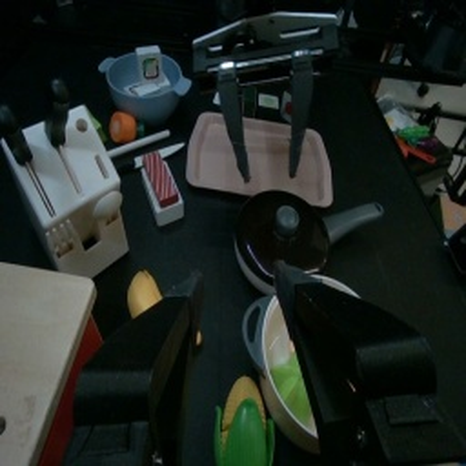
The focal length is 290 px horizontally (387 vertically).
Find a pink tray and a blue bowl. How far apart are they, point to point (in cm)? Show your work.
Pink tray: pixel (255, 155), depth ≈ 44.6 cm
Blue bowl: pixel (144, 110), depth ≈ 43.3 cm
Difference across the image ≈ 17.7 cm
Depth difference = 44.6 - 43.3 = 1.3 cm
Distance = √(difference across the image² + depth difference²) = √(17.7² + 1.3²) = 17.7 cm
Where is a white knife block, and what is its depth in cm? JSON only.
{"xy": [64, 182], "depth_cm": 23.4}
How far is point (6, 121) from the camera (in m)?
0.182
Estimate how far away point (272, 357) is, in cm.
25.1
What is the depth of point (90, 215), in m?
0.255
